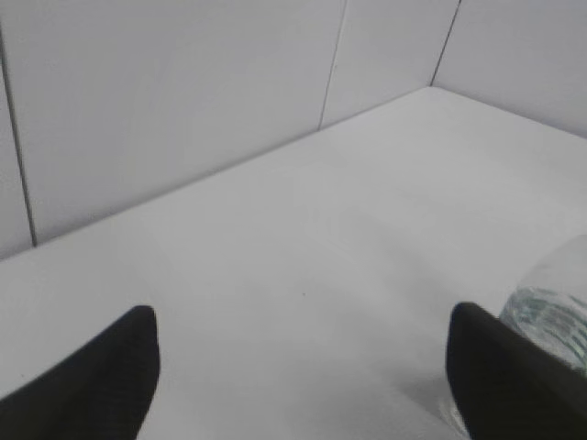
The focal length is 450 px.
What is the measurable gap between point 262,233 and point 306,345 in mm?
132

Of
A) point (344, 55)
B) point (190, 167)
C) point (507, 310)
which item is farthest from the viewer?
point (344, 55)

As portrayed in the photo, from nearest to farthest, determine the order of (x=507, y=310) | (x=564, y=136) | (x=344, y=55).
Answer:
(x=507, y=310)
(x=344, y=55)
(x=564, y=136)

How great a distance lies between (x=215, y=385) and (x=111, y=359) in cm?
22.0

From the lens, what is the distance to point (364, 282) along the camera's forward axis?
392 mm

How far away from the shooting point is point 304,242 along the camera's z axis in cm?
42.7

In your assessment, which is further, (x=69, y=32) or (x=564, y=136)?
(x=564, y=136)

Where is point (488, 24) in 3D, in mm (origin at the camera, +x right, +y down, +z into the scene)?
(354, -329, 827)

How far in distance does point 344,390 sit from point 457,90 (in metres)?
0.759

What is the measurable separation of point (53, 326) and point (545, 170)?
0.638m

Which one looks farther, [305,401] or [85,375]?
[305,401]

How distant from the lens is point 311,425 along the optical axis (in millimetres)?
276

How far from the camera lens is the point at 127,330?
9.5 centimetres

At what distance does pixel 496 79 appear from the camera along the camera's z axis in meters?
0.854

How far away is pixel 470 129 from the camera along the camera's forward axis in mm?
745

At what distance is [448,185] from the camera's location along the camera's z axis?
56.9cm

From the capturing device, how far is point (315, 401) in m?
0.290

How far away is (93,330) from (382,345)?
205 mm

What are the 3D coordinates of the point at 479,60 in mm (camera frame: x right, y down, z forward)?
(352, -273, 862)

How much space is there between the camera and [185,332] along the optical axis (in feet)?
1.046

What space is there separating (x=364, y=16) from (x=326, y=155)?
0.628ft

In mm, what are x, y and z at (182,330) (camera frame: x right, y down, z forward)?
(-78, 89, 320)

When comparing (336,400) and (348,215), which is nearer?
(336,400)
